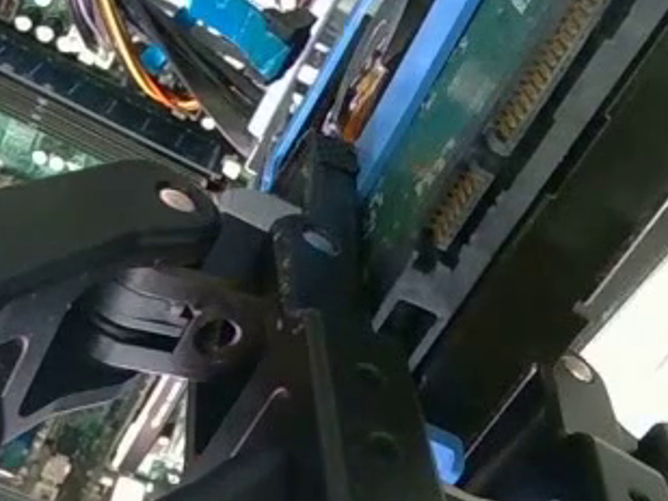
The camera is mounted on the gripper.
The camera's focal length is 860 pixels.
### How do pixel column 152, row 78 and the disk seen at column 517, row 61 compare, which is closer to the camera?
disk seen at column 517, row 61

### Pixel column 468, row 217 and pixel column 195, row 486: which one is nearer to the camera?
pixel column 195, row 486

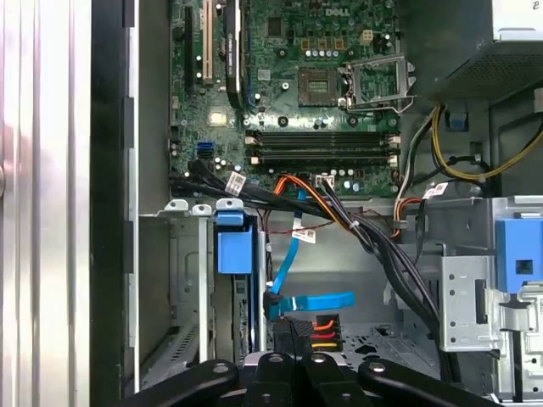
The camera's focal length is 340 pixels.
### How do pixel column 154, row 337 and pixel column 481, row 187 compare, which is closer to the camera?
pixel column 154, row 337

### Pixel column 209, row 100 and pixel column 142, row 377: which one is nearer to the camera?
pixel column 142, row 377

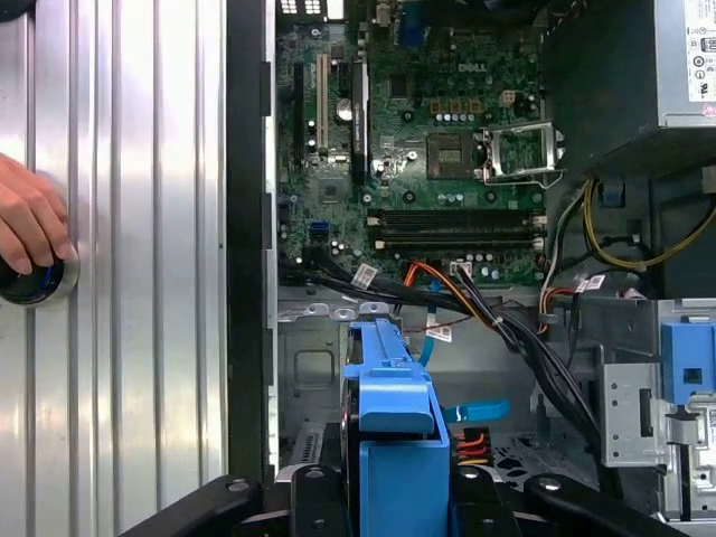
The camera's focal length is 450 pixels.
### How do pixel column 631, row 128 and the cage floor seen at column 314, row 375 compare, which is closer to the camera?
pixel column 631, row 128

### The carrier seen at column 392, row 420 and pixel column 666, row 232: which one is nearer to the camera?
carrier seen at column 392, row 420

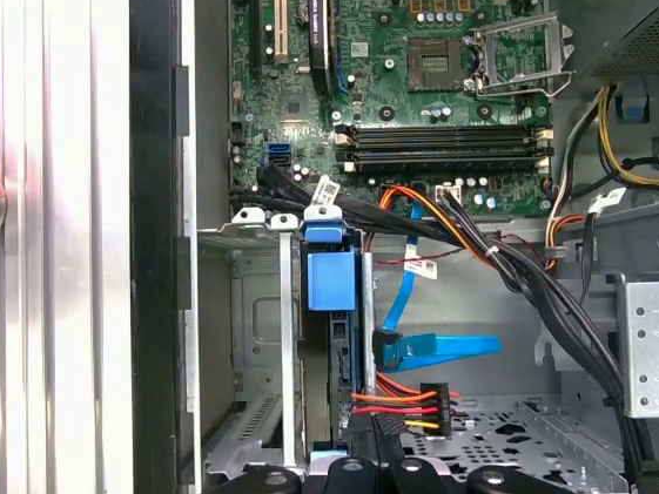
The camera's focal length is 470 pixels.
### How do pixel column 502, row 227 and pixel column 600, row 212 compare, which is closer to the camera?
pixel column 600, row 212

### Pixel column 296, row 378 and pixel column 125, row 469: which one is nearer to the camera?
pixel column 296, row 378

